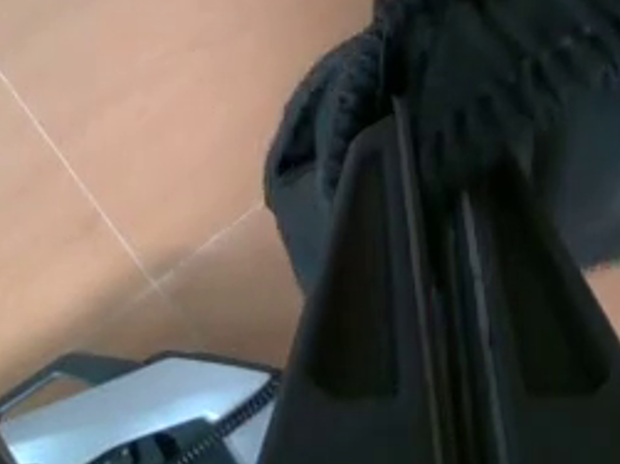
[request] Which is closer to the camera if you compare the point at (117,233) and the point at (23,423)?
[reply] The point at (23,423)
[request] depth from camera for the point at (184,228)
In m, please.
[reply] 1.26 metres
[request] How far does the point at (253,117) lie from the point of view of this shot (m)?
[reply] 1.31 metres
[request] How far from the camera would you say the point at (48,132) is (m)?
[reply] 1.31 metres
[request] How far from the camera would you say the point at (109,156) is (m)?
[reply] 1.30 metres
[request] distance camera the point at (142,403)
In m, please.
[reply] 0.95 metres
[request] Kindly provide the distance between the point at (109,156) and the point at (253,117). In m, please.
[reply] 0.24 metres
